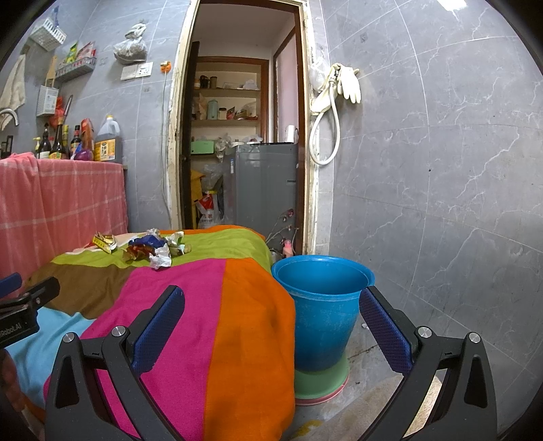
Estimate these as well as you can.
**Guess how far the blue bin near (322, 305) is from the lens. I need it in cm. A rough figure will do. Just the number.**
40

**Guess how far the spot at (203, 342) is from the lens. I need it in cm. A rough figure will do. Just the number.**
19

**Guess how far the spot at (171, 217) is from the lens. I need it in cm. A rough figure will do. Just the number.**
92

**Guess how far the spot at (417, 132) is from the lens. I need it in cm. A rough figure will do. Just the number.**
53

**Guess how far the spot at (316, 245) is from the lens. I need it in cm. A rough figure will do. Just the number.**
118

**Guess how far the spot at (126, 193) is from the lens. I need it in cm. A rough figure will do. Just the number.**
81

